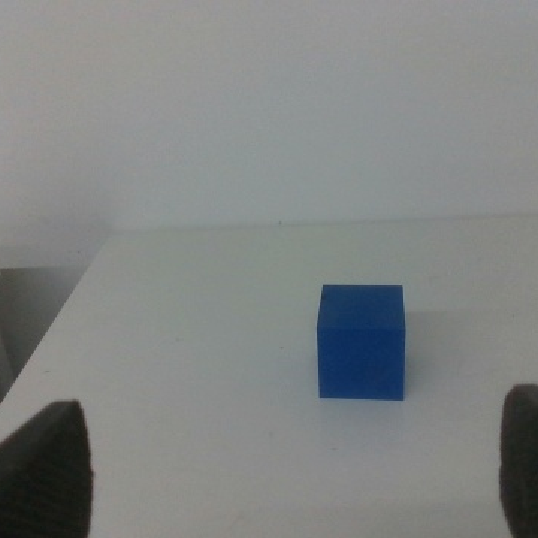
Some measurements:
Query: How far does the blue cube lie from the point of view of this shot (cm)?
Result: About 38.9cm
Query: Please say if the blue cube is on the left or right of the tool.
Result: Right
